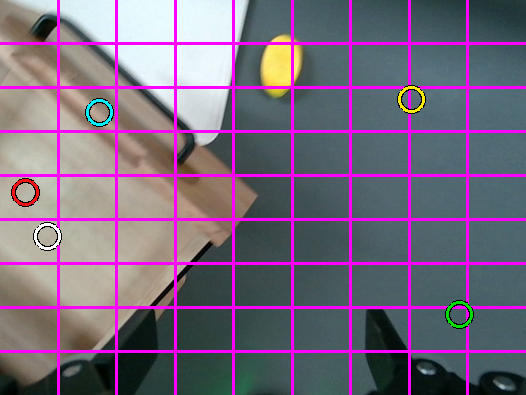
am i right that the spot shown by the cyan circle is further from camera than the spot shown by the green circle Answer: No.
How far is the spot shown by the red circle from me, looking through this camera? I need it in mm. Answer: Looks like 384 millimetres.
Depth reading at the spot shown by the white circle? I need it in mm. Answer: Maybe 392 millimetres.
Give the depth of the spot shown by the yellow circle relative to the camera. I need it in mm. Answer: It's 521 millimetres away.
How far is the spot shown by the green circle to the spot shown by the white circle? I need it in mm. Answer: I'd say 637 millimetres.
